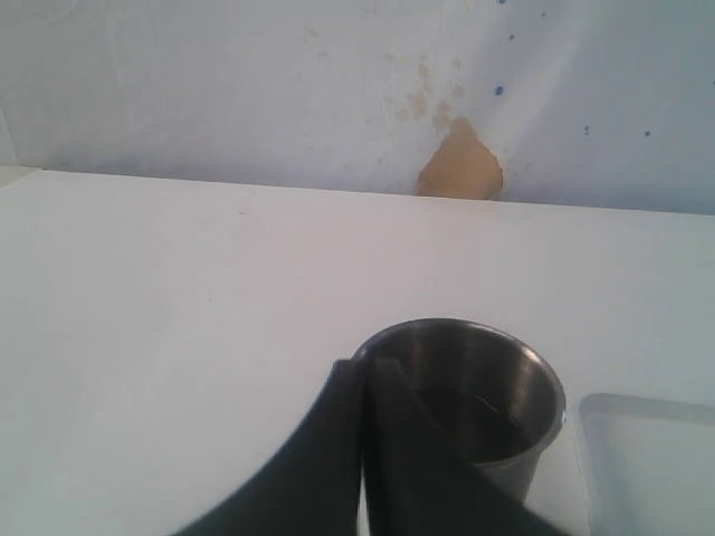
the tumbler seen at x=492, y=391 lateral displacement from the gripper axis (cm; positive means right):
6.4
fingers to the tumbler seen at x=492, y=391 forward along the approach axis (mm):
123
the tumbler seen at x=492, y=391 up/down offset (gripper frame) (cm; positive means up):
-8.8
